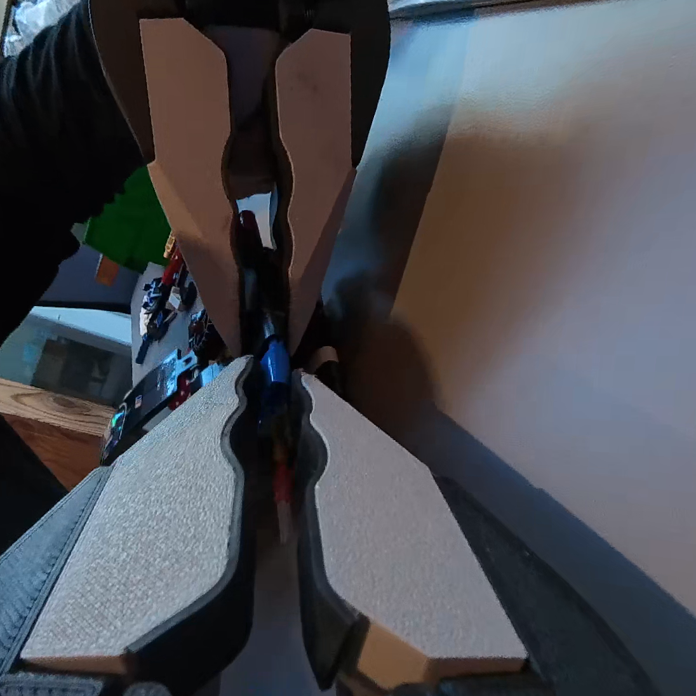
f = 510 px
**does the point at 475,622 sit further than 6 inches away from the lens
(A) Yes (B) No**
(B)

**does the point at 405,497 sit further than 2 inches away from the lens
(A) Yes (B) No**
(A)

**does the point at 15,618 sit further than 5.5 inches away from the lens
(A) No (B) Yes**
(A)

